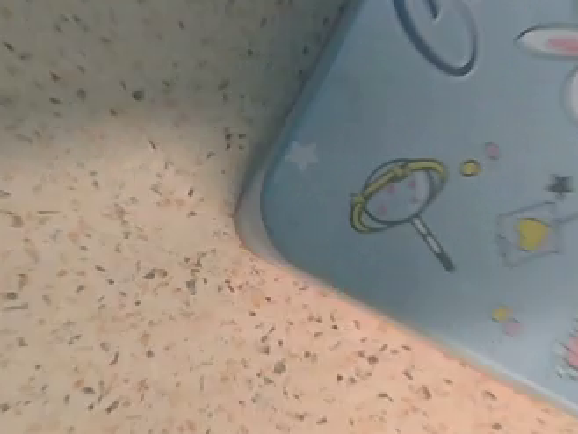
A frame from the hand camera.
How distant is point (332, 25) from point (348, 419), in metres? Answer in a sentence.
It's about 0.122 m.
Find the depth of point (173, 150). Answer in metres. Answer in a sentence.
I'd say 0.205 m.
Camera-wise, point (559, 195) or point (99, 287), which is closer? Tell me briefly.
Should be point (559, 195).
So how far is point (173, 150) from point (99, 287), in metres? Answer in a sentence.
My estimate is 0.044 m.
